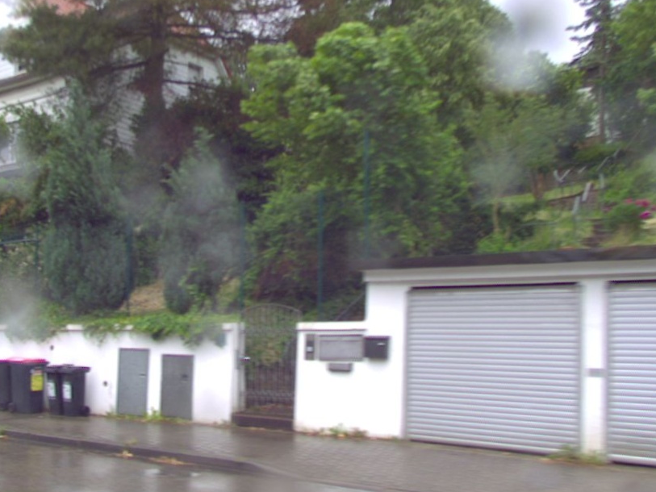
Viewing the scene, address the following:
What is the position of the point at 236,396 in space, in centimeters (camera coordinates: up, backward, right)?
(-242, -1313, -153)

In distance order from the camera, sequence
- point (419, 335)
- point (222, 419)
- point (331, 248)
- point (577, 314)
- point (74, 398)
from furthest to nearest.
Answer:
1. point (331, 248)
2. point (74, 398)
3. point (222, 419)
4. point (419, 335)
5. point (577, 314)

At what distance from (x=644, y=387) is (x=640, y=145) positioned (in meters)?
26.4

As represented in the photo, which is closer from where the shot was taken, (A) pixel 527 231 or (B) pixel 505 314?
(B) pixel 505 314

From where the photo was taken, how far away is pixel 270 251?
16531 millimetres

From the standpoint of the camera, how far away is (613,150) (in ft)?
112

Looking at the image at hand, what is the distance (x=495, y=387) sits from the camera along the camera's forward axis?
1093cm

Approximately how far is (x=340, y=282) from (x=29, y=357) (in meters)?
6.67

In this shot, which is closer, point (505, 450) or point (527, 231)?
point (505, 450)

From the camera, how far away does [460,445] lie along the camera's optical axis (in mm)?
11101

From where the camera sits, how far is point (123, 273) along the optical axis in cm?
1523

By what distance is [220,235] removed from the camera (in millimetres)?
14090

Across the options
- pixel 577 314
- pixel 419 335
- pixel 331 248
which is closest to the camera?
pixel 577 314

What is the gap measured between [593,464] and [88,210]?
33.4ft

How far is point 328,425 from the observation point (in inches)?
476

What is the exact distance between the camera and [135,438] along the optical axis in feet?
38.8

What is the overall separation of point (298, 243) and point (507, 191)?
485cm

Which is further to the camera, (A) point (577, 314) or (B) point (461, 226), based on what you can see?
(B) point (461, 226)

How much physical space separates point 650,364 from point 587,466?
4.55ft

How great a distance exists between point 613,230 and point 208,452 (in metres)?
12.3

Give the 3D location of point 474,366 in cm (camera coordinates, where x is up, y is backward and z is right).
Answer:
(-160, -1116, 195)

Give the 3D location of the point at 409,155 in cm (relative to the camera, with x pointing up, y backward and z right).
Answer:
(164, -1578, 149)

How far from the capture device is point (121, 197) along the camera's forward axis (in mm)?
16011
